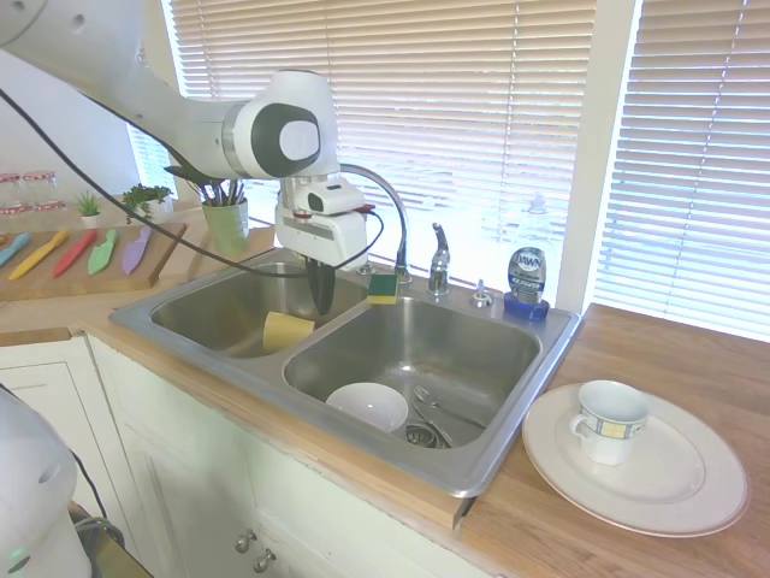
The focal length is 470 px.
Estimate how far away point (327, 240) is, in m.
0.659
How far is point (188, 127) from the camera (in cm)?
57.8
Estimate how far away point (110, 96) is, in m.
0.463
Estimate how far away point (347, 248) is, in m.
0.632
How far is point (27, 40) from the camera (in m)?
0.349
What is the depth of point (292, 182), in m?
0.643
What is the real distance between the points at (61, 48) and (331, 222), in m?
0.332
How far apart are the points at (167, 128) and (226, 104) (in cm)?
7.6
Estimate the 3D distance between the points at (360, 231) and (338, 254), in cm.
4.3
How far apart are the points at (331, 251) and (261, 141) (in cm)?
18.0
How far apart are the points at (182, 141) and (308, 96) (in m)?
0.165
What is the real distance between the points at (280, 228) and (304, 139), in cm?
21.5
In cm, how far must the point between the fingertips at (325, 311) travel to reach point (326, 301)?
2.4
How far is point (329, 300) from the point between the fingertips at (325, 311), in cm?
2.4
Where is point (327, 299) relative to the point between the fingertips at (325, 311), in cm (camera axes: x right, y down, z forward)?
0.6, -2.0, -1.7
